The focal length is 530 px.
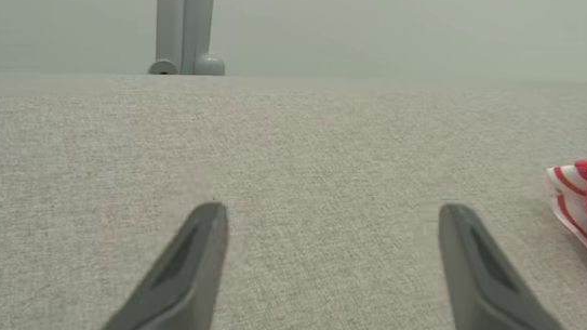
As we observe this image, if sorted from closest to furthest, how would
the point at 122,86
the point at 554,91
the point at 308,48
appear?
1. the point at 122,86
2. the point at 554,91
3. the point at 308,48

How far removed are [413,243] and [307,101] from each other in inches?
6.18

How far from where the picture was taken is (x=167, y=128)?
0.294 metres

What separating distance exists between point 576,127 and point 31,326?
0.398 metres

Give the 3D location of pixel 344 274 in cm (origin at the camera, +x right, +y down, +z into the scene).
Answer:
(2.1, 4.5, 21.5)

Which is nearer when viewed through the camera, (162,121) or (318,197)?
(318,197)

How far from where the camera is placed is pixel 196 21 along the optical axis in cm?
68.6

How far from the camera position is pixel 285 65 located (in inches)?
30.36

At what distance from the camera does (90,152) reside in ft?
0.852

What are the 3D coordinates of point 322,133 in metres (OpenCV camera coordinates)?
(0.018, -0.019, 0.317)

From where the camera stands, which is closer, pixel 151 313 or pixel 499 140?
pixel 151 313

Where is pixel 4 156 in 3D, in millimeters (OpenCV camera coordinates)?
(-132, -4, 245)

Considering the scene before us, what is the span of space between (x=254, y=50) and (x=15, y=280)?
23.30 inches

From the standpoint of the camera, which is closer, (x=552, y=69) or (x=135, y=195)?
(x=135, y=195)

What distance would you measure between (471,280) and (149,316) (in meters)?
0.051

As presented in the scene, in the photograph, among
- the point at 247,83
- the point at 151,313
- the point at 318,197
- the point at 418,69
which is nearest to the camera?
the point at 151,313

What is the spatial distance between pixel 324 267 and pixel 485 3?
0.748 m

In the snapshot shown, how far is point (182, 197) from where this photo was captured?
0.785 feet

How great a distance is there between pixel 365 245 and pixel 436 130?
0.483 feet

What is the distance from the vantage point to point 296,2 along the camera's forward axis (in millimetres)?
724

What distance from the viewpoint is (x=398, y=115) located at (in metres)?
0.368

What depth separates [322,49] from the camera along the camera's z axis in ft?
2.549

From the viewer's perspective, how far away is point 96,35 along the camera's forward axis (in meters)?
0.643
